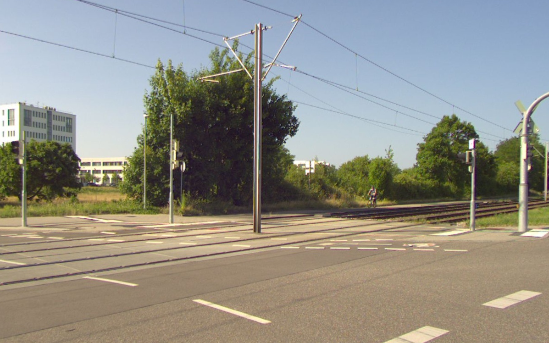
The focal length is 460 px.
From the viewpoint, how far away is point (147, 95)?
2664 cm

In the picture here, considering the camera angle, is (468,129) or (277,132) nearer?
(277,132)

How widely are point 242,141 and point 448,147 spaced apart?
3987cm

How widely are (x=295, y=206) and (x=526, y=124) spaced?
59.7ft

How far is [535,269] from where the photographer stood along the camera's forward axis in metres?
9.05

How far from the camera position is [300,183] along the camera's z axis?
40196 millimetres

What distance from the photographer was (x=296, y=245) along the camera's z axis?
12.8 m

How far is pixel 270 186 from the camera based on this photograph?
34385mm

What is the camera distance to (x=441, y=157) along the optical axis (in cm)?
6200

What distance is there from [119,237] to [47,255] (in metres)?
3.76

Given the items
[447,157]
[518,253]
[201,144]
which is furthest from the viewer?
[447,157]

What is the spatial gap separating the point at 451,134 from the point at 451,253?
61.9 metres

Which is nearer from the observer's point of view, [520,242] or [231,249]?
[231,249]

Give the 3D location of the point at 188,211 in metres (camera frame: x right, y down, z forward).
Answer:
(-4.95, 2.22, 25.76)

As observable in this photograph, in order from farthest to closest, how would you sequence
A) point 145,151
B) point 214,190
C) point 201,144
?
point 214,190 → point 201,144 → point 145,151

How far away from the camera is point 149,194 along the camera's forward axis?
2619cm

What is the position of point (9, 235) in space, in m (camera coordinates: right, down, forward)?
(-8.33, 1.95, 13.24)

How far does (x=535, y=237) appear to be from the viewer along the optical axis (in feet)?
50.8

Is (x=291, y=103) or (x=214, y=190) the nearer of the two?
(x=291, y=103)

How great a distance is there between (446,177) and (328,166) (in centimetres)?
2486

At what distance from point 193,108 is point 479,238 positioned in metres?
18.7

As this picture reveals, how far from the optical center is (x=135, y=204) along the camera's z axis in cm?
2614

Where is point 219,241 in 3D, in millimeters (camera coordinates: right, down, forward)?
(-1647, 2004, 13388)
